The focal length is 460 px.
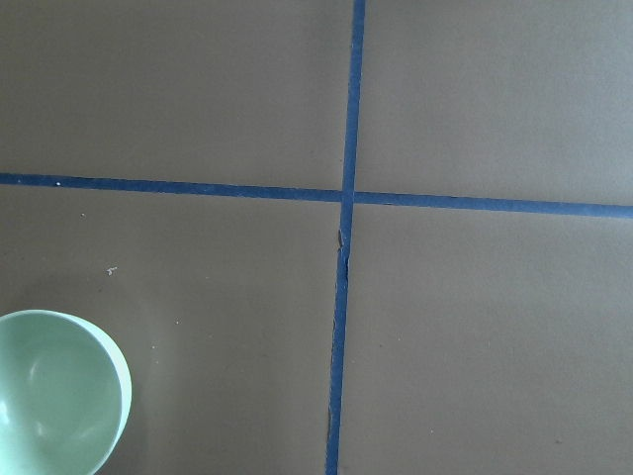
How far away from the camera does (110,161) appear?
0.399 m

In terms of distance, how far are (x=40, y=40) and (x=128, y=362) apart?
29.6 centimetres

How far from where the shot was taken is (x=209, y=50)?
15.78 inches

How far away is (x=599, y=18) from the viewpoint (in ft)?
1.288

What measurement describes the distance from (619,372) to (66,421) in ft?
1.520

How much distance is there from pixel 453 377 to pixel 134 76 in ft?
1.240

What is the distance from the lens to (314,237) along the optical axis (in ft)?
1.284

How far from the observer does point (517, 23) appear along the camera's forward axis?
1.294 feet

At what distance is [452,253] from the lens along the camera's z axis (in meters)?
0.387

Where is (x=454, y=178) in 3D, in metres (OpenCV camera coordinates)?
(0.117, -0.049, 0.390)

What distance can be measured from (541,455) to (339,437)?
168 millimetres

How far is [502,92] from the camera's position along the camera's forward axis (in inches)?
15.44

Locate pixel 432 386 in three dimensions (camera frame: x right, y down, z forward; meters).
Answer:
(0.096, 0.126, 0.383)

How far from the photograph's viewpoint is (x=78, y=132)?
40.1 centimetres

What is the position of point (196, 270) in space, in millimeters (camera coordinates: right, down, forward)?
(-104, 30, 393)

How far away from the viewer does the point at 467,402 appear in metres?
0.382

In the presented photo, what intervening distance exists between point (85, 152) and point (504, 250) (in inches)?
14.62

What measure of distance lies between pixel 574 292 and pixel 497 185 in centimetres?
11.0
